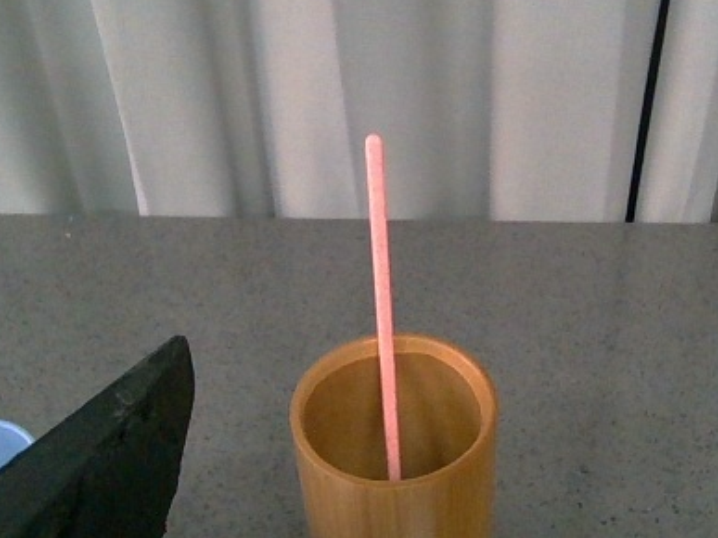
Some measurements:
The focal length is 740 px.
To be level with the holder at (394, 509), the gripper must still advance 92 millimetres.
In the gripper's camera frame, the direction toward the holder is down.
The left-right offset of the holder with respect to the end effector is 18 millimetres to the left.
